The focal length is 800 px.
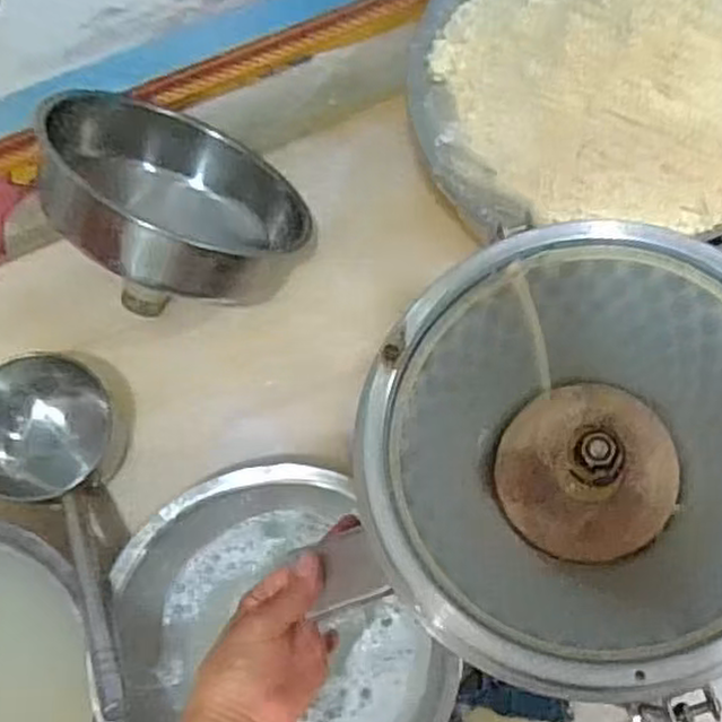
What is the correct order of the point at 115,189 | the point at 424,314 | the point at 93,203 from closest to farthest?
the point at 424,314 < the point at 93,203 < the point at 115,189

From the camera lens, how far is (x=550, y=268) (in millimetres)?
424

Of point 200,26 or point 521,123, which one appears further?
point 200,26

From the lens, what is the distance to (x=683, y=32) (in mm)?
743

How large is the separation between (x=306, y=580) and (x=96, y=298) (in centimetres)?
52.0

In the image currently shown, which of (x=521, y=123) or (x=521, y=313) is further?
(x=521, y=123)

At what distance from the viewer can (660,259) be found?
16.00 inches

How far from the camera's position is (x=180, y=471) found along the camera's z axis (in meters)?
0.842

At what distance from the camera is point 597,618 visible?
1.218ft

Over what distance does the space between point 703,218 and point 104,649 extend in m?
0.666

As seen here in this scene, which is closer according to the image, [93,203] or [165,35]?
[93,203]

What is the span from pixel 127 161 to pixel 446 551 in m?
0.629

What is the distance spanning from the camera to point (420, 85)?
2.819ft

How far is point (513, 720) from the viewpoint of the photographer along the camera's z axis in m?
0.717

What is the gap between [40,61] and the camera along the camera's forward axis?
845 mm

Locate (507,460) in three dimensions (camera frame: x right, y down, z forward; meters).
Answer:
(0.085, 0.058, 0.451)

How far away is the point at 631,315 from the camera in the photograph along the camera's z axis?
431mm

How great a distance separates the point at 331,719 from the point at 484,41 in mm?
679

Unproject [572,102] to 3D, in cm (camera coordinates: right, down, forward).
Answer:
(20.1, -23.9, 77.2)

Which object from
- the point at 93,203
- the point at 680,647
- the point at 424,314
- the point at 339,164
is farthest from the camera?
the point at 339,164

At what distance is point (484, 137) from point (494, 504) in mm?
481

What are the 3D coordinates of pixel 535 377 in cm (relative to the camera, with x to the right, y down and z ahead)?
(10.1, 1.0, 45.6)

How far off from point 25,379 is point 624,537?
0.623 meters
